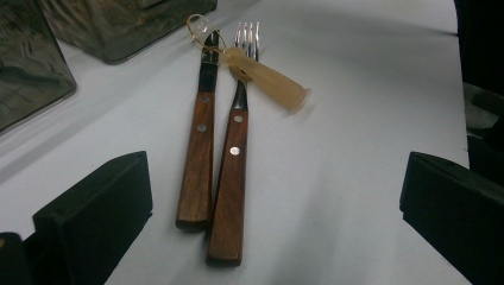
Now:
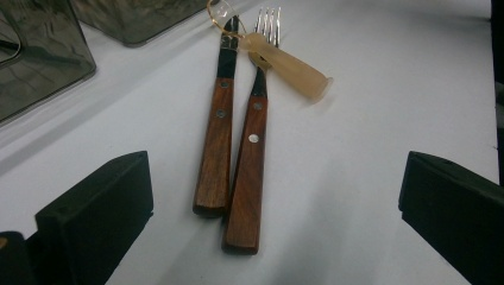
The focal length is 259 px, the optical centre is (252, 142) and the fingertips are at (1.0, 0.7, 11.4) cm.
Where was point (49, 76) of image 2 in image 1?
[27, 96]
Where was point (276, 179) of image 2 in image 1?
[258, 190]
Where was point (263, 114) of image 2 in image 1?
[244, 126]
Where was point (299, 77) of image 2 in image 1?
[278, 88]
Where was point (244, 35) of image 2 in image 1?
[224, 49]
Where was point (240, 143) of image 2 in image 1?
[222, 155]
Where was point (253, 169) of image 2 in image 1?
[235, 181]
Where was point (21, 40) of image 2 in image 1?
out of view
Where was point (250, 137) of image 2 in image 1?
[231, 149]
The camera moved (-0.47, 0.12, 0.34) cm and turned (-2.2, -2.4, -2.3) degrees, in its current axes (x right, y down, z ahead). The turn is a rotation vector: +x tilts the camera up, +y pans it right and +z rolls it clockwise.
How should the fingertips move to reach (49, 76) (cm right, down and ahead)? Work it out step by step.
Match in image 1: (27, 96)
Lens distortion: small
With the camera's turn undone = (27, 96) rotated by (2.2, 2.4, 2.3) degrees = (46, 79)
Disparity in x = 46 - 49 = -3 px, too small to triangulate
Estimated depth ~ 15.4 cm
Right of the camera ~ -12.2 cm
Down from the camera ~ -4.0 cm
From the fingertips = (right, down, depth) - fingertips = (-12.2, -4.0, 15.4) - (1.0, 0.7, 11.4) = (-13.2, -4.7, 4.0) cm
If I closed now, would that point be between the fingertips? no
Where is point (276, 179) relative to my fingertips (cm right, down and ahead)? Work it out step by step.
Match in image 1: (258, 190)
Lens distortion: small
With the camera's turn undone = (258, 190) rotated by (2.2, 2.4, 2.3) degrees = (267, 180)
Disparity in x = 267 - 276 = -9 px, too small to triangulate
Estimated depth ~ 14.5 cm
Right of the camera = (x - centre x) * depth / focal length = (276 - 252) * 14.5 / 259 = 1.3 cm
Down from the camera = (y - centre y) * depth / focal length = (179 - 142) * 14.5 / 259 = 2.1 cm
From the fingertips = (right, down, depth) - fingertips = (1.3, 2.1, 14.5) - (1.0, 0.7, 11.4) = (0.3, 1.4, 3.1) cm
If I closed now, would that point be between the fingertips? no
